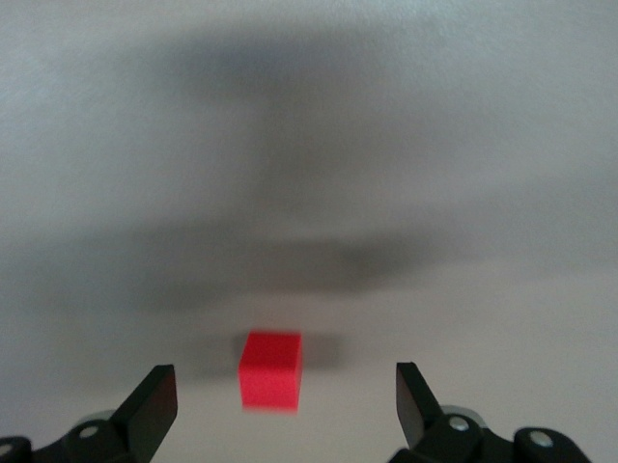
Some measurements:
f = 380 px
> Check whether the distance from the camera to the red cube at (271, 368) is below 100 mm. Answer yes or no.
no
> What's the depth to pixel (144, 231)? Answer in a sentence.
The depth of pixel (144, 231) is 203 mm.
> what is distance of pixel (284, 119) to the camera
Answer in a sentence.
Pixel (284, 119) appears at a camera distance of 171 mm.
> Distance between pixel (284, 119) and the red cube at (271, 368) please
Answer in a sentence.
The distance from pixel (284, 119) to the red cube at (271, 368) is 128 mm.
